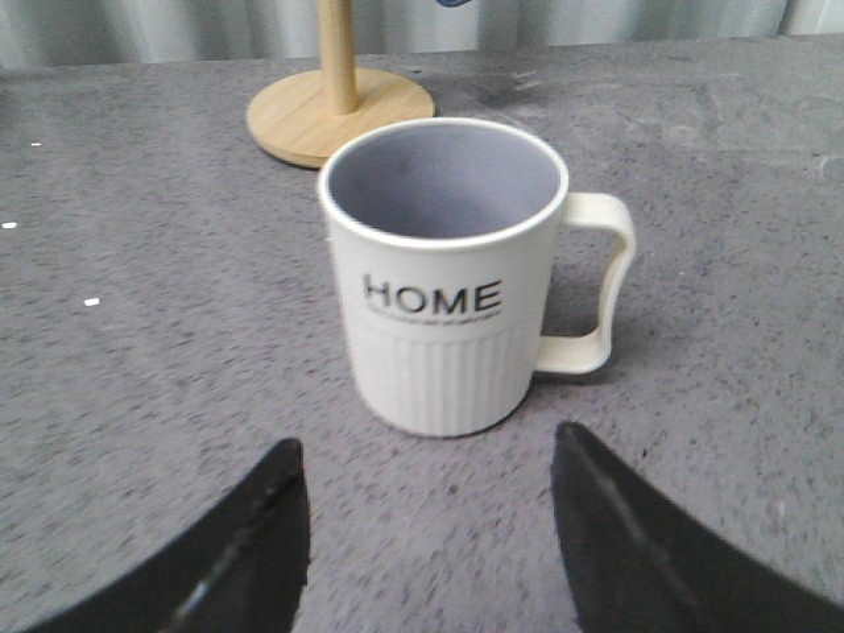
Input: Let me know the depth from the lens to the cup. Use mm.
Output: 243 millimetres
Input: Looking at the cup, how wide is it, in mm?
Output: 98 millimetres
